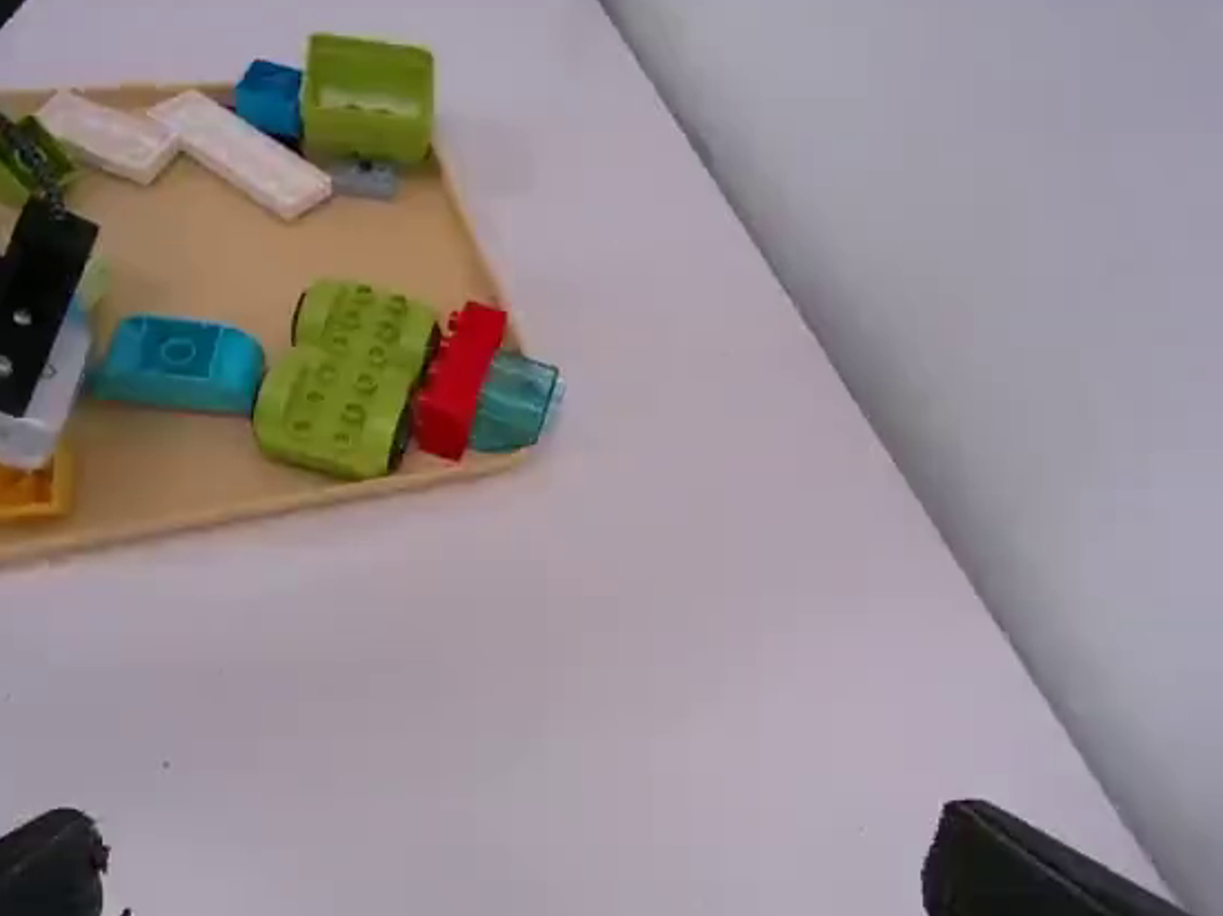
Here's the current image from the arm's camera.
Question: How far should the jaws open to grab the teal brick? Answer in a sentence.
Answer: I'd put it at 3.0 cm.

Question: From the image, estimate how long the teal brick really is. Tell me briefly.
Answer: Approximately 4.2 cm.

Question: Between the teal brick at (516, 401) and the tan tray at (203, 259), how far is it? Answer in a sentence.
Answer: I'd say 17.2 cm.

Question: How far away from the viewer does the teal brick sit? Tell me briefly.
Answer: About 36.5 cm from the camera.

